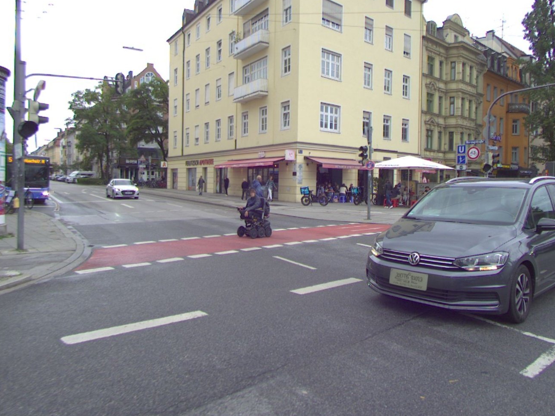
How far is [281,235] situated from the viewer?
1210 cm

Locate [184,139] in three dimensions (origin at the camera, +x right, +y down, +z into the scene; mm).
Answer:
(-10384, -7337, 46616)

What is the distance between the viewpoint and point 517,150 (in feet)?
174

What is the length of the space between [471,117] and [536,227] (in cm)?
4179

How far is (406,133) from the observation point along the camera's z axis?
123ft

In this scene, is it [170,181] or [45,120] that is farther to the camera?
[170,181]

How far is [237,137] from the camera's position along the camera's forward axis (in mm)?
35549

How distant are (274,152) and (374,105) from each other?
935 cm

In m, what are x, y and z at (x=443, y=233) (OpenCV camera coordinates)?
(1.94, 0.28, 5.12)

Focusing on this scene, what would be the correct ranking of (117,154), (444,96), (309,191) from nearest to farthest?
(309,191)
(444,96)
(117,154)

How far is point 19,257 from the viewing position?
7876mm

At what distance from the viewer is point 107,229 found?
12.7 metres

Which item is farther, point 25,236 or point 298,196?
point 298,196

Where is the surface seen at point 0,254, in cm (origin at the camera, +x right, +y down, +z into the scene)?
(-536, 87, 801)

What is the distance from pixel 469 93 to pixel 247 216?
38.0 m

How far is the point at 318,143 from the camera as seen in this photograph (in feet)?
95.4

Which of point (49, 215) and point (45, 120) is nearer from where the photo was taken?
point (45, 120)

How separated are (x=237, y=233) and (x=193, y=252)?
11.8ft

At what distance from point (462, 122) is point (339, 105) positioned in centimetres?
1650

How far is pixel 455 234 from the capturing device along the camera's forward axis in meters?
5.19

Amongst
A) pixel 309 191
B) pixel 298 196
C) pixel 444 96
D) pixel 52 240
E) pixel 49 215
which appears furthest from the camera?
pixel 444 96

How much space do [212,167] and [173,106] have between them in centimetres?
1362

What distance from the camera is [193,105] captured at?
44.1 m
